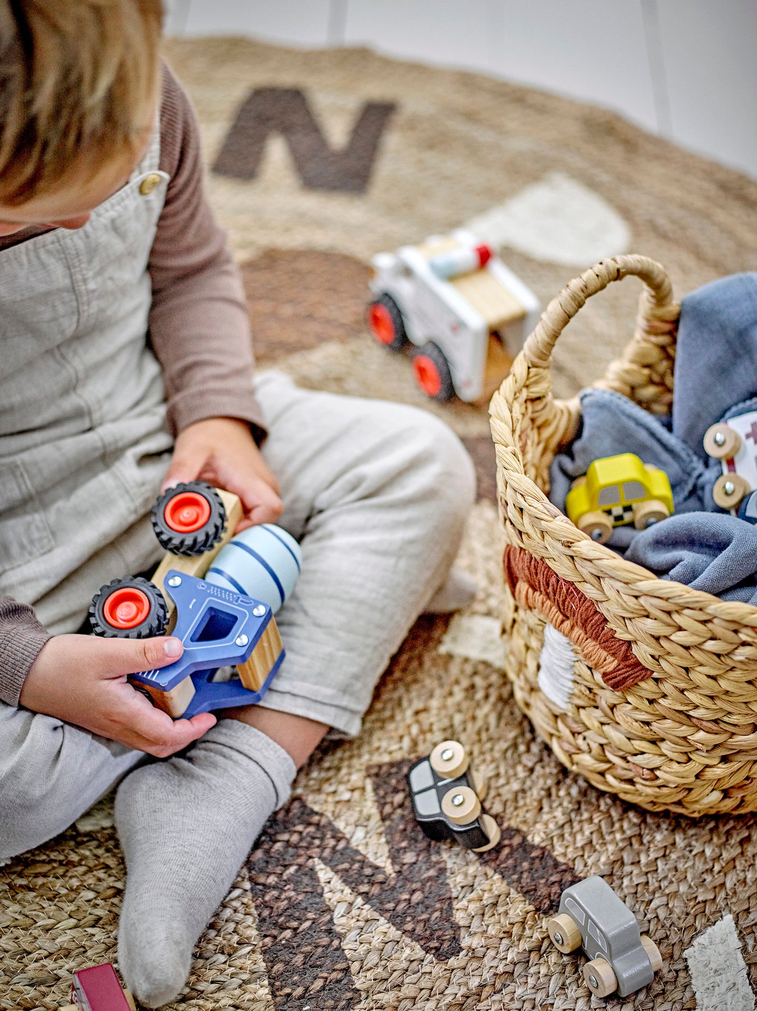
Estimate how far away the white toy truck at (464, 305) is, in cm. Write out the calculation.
Edge pixels: (376, 254), (496, 388)
Actual size ≈ 18.9 cm
Size in the image = √((496 − 376)² + (388 − 254)²) = 180 px
Focal length ≈ 880 px
Depth = focal length × actual size ÷ size in the image = 880 × 18.9 ÷ 180 = 92.4 cm
